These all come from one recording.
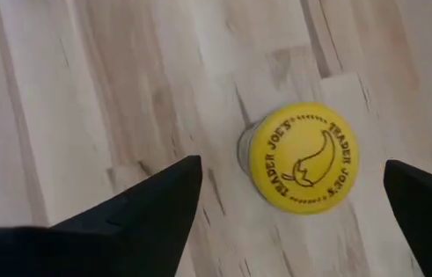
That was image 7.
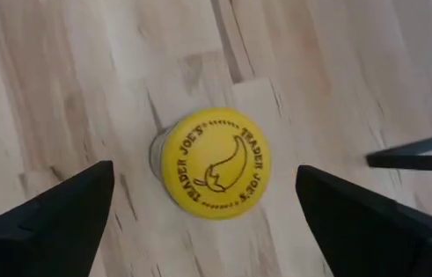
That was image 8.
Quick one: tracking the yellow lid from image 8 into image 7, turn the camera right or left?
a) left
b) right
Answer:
b
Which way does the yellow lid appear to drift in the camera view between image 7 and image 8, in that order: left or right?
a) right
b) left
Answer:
b
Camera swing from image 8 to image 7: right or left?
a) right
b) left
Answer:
b
